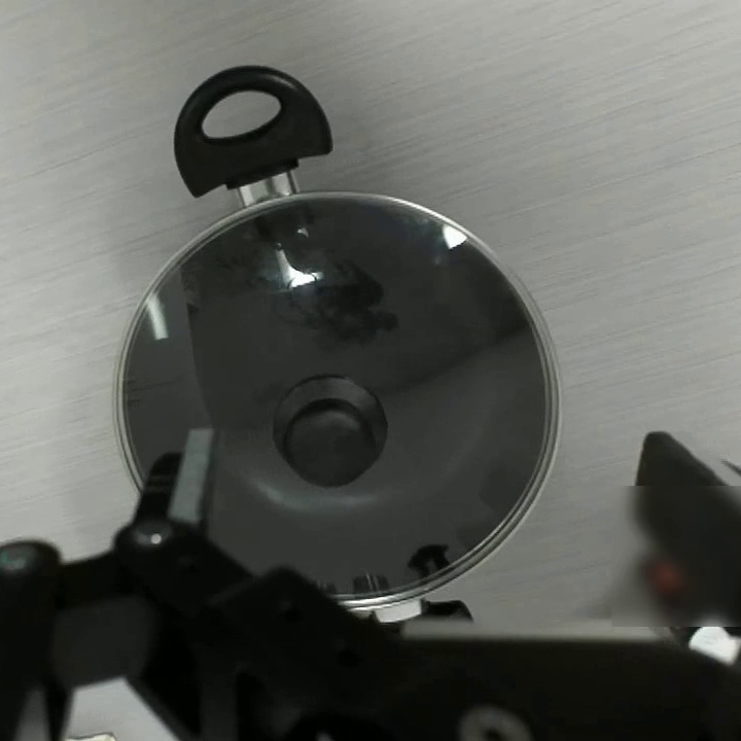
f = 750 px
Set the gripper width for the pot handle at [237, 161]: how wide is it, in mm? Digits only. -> 80
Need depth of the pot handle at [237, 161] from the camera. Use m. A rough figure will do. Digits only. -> 0.40
